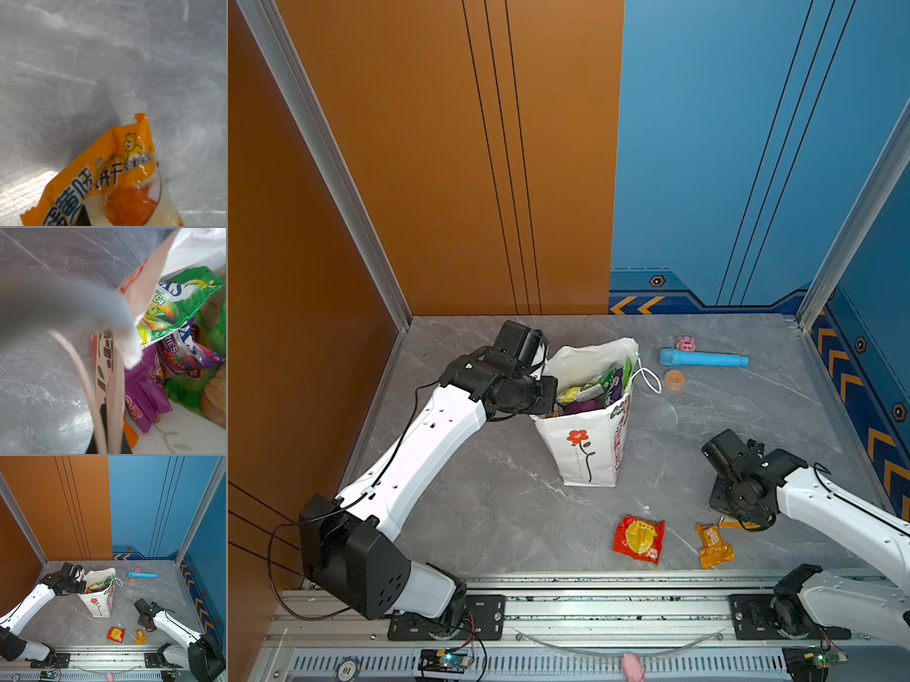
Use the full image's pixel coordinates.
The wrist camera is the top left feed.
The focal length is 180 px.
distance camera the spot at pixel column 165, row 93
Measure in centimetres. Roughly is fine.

about 13 cm

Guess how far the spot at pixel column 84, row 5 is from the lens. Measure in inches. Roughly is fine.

about 4 in

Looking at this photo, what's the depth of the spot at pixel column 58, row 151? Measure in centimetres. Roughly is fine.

about 12 cm

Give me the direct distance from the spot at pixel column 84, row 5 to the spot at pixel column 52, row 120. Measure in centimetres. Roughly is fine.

about 7 cm

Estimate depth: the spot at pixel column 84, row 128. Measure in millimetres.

about 121 mm

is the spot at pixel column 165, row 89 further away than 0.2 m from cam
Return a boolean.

false

